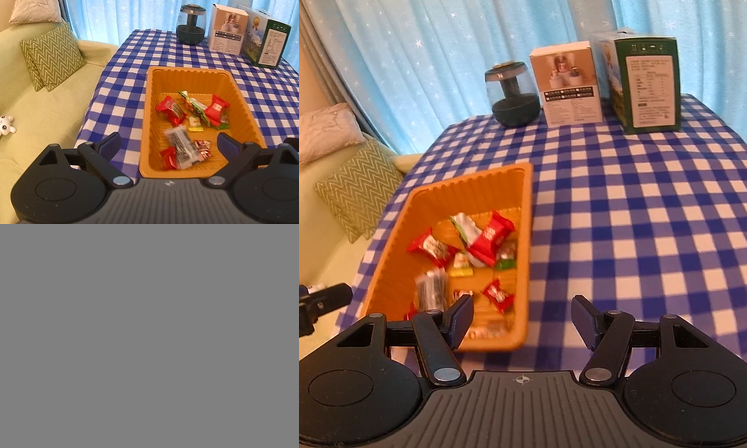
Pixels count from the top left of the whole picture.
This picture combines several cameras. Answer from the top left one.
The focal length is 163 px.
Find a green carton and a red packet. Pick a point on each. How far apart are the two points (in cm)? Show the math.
Green carton: pixel (267, 40), depth ~ 50.0 cm
Red packet: pixel (171, 110), depth ~ 32.9 cm
Difference across the image ~ 43.0 cm
Depth difference = 50.0 - 32.9 = 17.1 cm
Total distance = sqrt(difference across the image**2 + depth difference**2) = sqrt(43.0**2 + 17.1**2) = 46.3 cm
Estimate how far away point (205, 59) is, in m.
0.58
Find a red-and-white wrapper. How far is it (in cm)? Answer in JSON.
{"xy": [203, 148], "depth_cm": 29.1}
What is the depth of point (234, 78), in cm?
49.8
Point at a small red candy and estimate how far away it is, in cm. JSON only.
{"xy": [169, 158], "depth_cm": 26.8}
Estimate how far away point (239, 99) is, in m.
0.34
